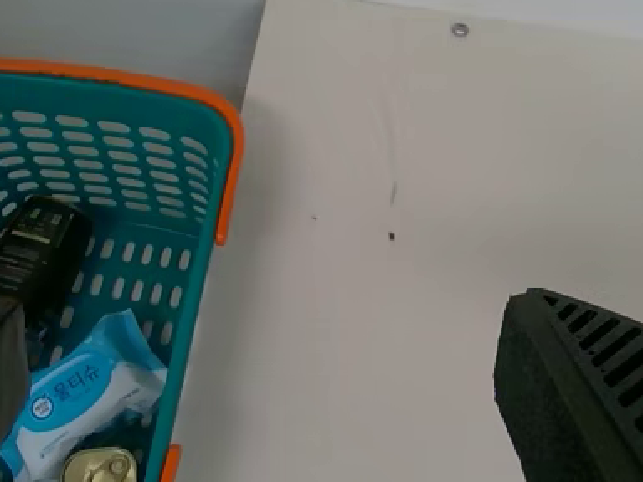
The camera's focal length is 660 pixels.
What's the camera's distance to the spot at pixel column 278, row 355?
about 43.8 centimeters
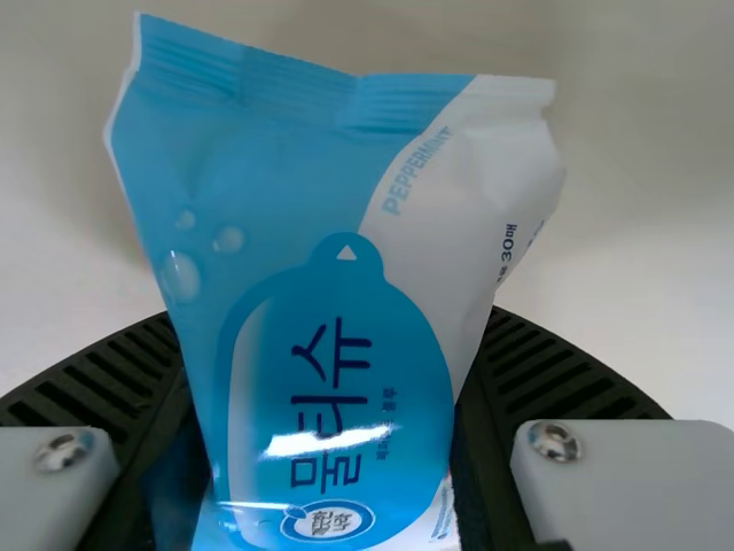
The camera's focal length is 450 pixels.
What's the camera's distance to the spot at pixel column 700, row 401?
about 21.0 centimeters
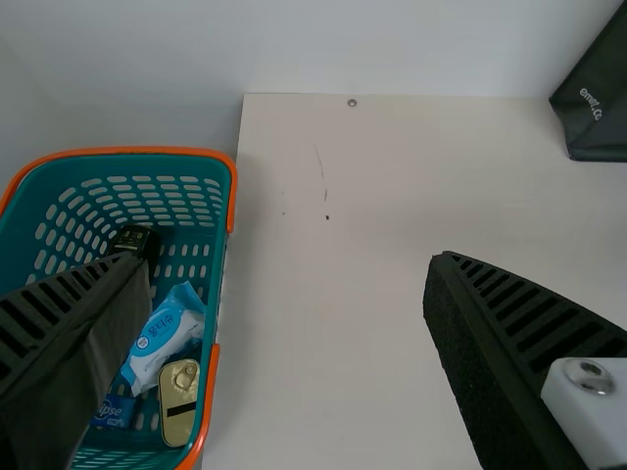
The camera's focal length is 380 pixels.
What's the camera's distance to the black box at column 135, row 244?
about 56.7 centimeters
